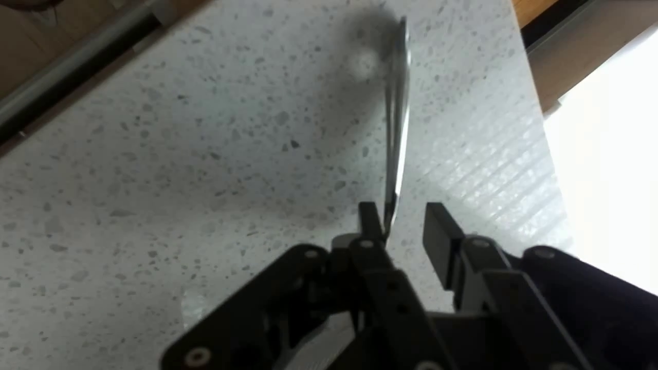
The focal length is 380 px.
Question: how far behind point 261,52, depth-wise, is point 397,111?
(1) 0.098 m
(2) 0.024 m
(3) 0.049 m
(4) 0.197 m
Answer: (2)

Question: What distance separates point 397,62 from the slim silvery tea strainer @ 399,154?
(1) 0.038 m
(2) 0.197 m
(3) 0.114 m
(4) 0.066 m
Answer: (1)

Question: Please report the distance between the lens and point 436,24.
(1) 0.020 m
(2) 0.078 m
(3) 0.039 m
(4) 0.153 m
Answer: (4)

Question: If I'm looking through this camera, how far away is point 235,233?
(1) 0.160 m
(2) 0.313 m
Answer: (1)

